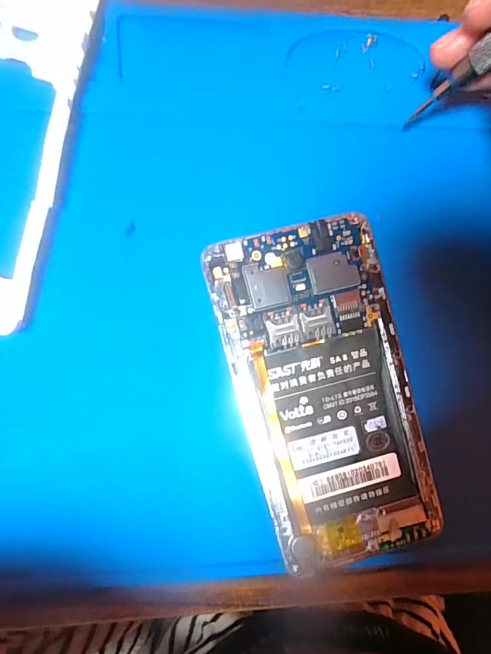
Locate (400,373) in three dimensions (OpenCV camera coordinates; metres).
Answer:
(0.066, 0.020, 0.180)

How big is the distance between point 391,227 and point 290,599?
169 millimetres

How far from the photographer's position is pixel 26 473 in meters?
0.190

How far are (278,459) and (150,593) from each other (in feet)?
0.263

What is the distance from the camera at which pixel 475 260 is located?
7.65 inches

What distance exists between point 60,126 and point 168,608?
0.194 metres

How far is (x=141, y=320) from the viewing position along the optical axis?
19.8 centimetres

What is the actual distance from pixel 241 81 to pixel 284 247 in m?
0.070

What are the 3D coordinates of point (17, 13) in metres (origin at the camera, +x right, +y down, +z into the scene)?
(-0.080, -0.111, 0.201)

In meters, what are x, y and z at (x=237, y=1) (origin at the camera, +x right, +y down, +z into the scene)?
(0.000, -0.127, 0.207)

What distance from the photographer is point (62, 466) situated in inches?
7.61

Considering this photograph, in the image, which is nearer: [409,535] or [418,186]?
[409,535]

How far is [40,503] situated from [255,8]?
0.220 meters

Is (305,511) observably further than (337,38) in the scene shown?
No

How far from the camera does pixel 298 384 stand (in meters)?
0.182

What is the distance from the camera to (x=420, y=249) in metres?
0.198

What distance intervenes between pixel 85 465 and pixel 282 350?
0.320ft

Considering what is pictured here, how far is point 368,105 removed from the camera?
0.652ft

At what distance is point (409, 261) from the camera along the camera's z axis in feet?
0.646

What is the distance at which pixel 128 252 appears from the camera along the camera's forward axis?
19.6 centimetres
